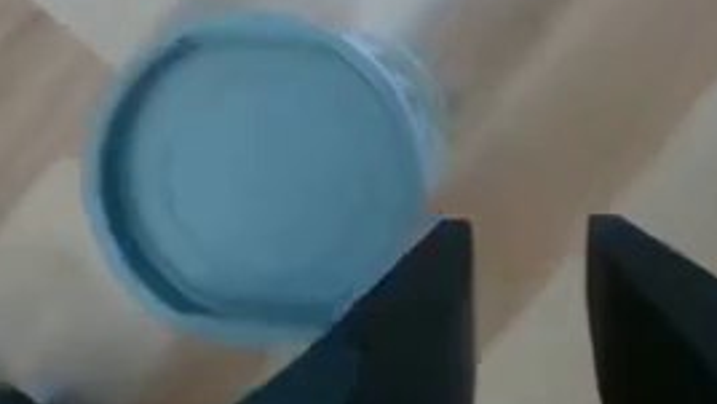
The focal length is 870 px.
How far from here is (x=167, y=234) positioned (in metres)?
0.174

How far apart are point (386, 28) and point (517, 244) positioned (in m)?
0.073

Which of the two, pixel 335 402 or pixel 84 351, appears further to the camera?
pixel 84 351

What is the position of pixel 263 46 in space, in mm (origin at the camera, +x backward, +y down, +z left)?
(-165, -30, 18)

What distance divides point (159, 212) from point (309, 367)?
0.110 meters

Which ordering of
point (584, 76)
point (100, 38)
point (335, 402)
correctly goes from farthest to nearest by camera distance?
point (100, 38), point (584, 76), point (335, 402)

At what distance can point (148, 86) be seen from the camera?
16.8 cm

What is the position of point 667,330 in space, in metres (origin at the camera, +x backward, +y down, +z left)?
(-0.074, 0.011, -0.027)

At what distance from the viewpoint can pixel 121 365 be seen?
10.85 inches

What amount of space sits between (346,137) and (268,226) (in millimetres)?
23

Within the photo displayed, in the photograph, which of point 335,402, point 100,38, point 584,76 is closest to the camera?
point 335,402

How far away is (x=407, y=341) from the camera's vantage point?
0.074 meters

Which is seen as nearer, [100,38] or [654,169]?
[654,169]

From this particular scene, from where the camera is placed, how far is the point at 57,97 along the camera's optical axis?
264 millimetres

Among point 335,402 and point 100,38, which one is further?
point 100,38

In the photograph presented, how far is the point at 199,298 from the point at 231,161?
0.027 metres

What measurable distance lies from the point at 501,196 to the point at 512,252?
0.054 ft

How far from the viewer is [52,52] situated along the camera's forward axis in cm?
26.2

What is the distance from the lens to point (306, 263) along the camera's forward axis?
0.172 metres

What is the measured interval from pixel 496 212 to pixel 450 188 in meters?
0.015

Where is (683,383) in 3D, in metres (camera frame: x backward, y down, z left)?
(-0.071, 0.015, -0.027)

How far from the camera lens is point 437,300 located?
0.082m

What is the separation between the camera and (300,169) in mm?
169
